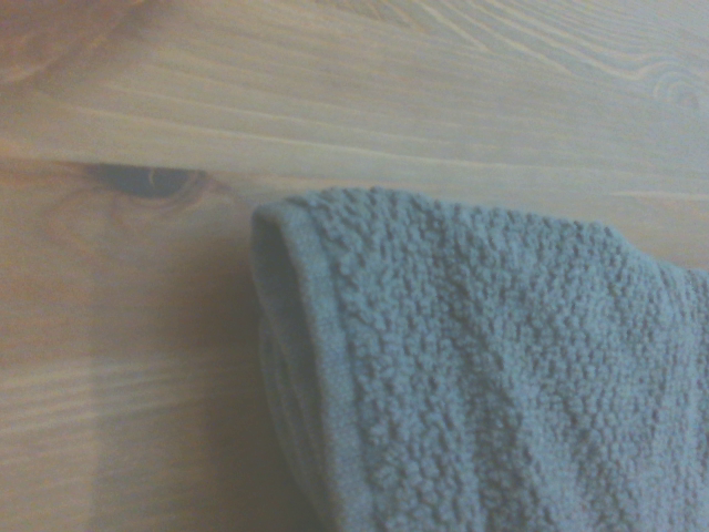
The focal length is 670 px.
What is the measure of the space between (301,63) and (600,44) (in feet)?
0.549

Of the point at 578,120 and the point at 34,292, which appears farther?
the point at 578,120

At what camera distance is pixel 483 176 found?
0.212 meters

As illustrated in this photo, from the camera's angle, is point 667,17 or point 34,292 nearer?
point 34,292

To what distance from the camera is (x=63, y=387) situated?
0.120 metres

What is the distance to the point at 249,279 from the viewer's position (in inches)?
5.91

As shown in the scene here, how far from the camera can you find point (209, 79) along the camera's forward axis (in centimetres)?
15.4

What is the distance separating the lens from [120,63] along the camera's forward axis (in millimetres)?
140

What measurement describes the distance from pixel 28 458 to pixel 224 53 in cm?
9.7

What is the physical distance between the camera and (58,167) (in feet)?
0.419

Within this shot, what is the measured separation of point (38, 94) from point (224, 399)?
0.070 m

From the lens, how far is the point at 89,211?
0.130 meters

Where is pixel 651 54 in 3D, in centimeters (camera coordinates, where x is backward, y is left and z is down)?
(-31.6, -14.0, -10.3)

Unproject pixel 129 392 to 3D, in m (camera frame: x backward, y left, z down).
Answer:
(-0.128, 0.042, 0.023)

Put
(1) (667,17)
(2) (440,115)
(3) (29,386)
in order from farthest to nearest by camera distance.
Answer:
1. (1) (667,17)
2. (2) (440,115)
3. (3) (29,386)

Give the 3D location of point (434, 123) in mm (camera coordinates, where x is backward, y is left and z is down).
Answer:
(-202, -25, -45)

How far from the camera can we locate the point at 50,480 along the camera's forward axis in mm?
116

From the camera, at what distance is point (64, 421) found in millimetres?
119

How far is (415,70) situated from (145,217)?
10.3cm

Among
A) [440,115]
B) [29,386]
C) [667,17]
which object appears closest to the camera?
[29,386]

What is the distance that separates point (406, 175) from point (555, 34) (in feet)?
0.383

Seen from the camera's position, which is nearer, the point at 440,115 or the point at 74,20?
the point at 74,20

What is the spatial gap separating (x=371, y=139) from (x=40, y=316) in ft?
0.322
